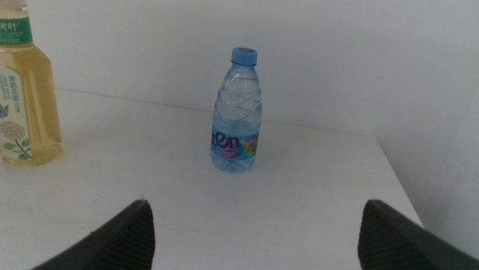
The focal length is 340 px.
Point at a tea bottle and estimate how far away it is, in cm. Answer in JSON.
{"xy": [22, 89], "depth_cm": 38.0}
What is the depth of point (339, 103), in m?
0.625
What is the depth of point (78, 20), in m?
0.606
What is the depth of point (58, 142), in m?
0.451
